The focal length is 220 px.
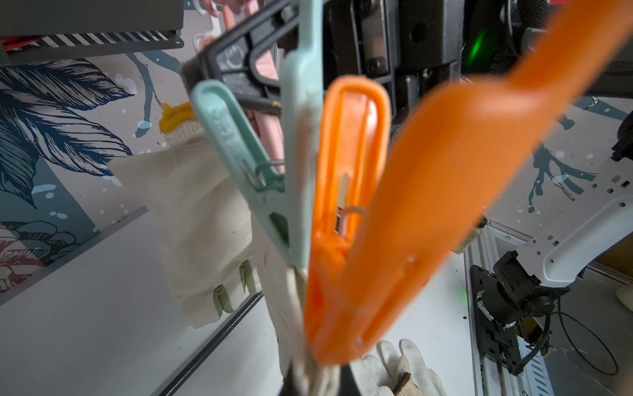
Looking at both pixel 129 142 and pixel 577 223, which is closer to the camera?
pixel 577 223

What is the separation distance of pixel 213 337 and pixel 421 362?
13.42 inches

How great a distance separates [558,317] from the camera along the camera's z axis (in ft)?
1.60

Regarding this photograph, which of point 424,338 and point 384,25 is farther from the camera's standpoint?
point 424,338

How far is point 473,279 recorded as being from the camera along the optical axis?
516 millimetres

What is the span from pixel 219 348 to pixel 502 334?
51.2 cm

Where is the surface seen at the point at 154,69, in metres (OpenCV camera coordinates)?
(-0.342, -0.246, 0.472)

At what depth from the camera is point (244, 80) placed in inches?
2.68

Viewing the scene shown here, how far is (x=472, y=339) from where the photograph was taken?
42.2 centimetres

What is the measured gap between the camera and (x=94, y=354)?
1.021ft

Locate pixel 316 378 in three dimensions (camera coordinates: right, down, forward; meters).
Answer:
(0.000, 0.048, 0.062)

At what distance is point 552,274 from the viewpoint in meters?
0.33

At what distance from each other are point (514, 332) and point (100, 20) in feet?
2.52

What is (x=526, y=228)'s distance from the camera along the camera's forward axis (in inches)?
26.10

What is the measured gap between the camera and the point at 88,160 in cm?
42.0

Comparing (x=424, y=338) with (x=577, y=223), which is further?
(x=424, y=338)

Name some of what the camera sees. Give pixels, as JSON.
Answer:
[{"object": "orange peg", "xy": [445, 171]}]

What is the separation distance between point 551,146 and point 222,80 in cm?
78.0
